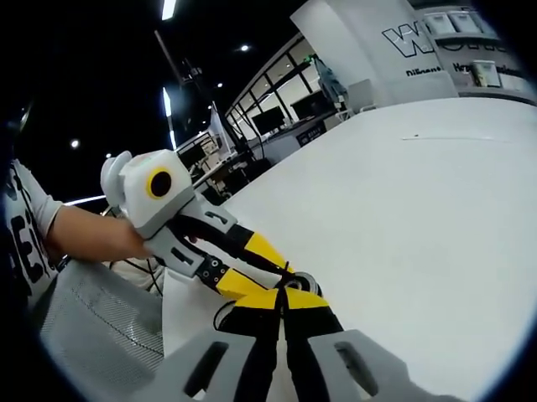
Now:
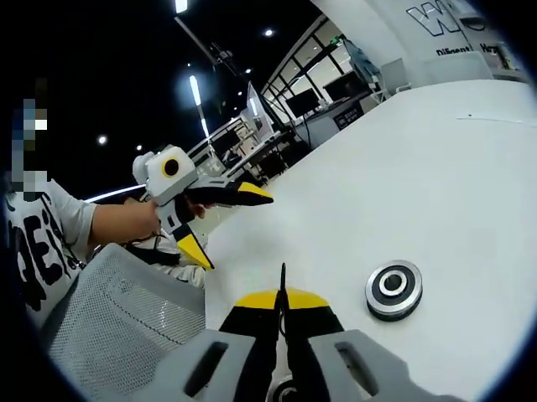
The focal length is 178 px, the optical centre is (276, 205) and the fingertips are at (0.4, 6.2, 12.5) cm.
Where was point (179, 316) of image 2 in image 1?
[144, 327]
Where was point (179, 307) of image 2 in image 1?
[145, 317]
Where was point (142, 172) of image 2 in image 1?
[114, 184]
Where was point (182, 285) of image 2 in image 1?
[147, 294]
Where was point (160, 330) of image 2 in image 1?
[131, 336]
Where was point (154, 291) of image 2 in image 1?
[123, 299]
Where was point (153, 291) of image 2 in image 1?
[122, 299]
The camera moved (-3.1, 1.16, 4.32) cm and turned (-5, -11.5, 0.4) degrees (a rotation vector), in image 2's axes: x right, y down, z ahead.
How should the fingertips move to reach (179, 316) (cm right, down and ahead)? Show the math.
Match in image 1: (144, 327)
Lens distortion: too large to triangulate
Depth by eye ≈ 19.0 cm
Right of the camera ≈ -13.8 cm
Down from the camera ≈ 16.0 cm
From the fingertips = (right, down, depth) - fingertips = (-13.8, 16.0, 19.0) - (0.4, 6.2, 12.5) = (-14.2, 9.8, 6.5) cm
Would the fingertips close on that exact spot? no
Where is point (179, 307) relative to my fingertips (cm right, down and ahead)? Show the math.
Match in image 1: (145, 317)
Lens distortion: too large to triangulate
Depth by eye ≈ 20.6 cm
Right of the camera ≈ -14.5 cm
Down from the camera ≈ 15.4 cm
From the fingertips = (right, down, depth) - fingertips = (-14.5, 15.4, 20.6) - (0.4, 6.2, 12.5) = (-14.9, 9.2, 8.1) cm
Would the fingertips close on that exact spot? no
